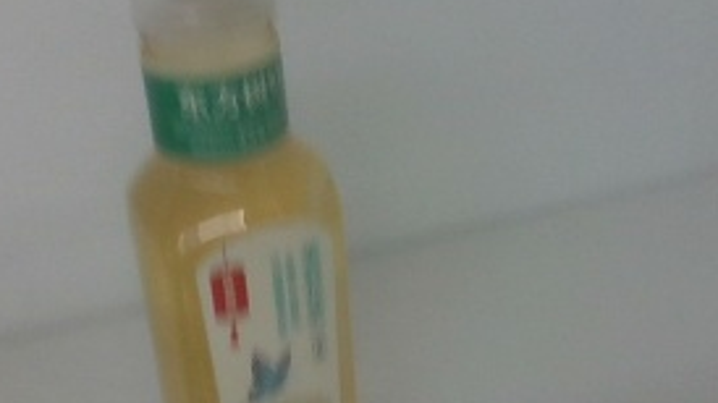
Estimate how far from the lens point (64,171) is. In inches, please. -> It's roughly 19.9 inches from the lens.
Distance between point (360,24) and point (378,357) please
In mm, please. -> I'd say 147 millimetres.
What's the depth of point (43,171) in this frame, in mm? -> Around 502 millimetres.
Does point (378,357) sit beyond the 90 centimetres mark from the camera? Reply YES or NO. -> NO
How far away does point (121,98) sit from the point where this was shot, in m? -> Roughly 0.499 metres from the viewpoint.
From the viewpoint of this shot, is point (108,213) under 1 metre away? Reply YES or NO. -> YES
